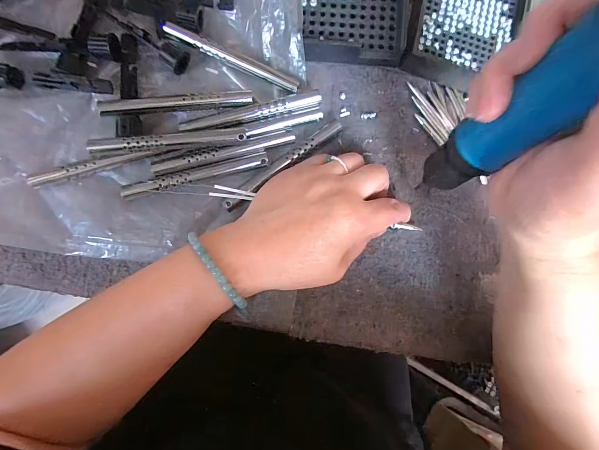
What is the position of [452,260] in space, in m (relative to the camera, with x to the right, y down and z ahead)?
(0.126, 0.030, 0.264)

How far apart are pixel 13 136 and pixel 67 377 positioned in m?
0.167

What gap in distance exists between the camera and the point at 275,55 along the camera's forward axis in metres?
0.251

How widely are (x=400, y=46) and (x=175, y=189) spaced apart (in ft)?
0.675

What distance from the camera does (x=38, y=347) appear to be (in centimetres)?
19.7

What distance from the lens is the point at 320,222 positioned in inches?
7.74

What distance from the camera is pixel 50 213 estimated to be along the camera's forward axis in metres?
0.235

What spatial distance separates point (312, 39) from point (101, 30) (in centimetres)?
15.7

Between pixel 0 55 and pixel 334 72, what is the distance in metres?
0.247

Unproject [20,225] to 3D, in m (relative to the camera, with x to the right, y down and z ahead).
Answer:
(-0.200, 0.000, 0.230)

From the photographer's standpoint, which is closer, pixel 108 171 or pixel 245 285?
pixel 245 285

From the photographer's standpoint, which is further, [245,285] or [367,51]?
[367,51]

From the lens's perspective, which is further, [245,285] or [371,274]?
[371,274]

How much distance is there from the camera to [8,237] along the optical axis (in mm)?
227

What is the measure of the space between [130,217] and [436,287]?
0.246m

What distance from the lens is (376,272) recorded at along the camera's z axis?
255mm

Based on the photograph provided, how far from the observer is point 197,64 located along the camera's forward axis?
0.829 feet

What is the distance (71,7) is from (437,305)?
0.368 m

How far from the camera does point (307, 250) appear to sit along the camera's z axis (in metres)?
0.195

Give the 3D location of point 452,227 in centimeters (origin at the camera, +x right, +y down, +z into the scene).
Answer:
(12.7, 0.3, 26.5)

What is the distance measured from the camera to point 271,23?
0.794ft
